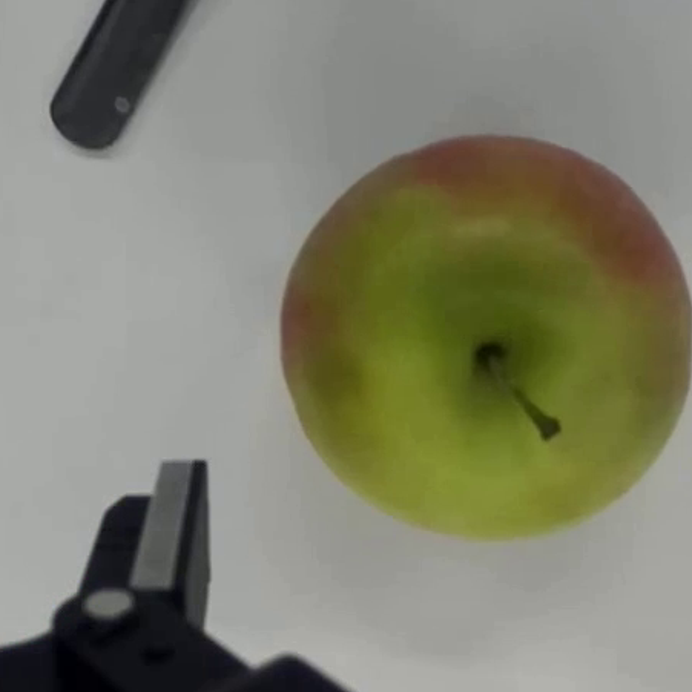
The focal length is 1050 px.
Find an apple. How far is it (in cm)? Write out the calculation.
Pixel: (485, 289)
Edges: (281, 337), (691, 337)
Size in the image = 691 − 281 = 410 px
Actual size ≈ 6.4 cm
Distance from the camera = focal length × actual size / size in the image = 1050 × 6.4 / 410 = 16.4 cm
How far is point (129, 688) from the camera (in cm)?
10.2
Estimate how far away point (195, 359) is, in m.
0.226
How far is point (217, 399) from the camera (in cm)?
22.7
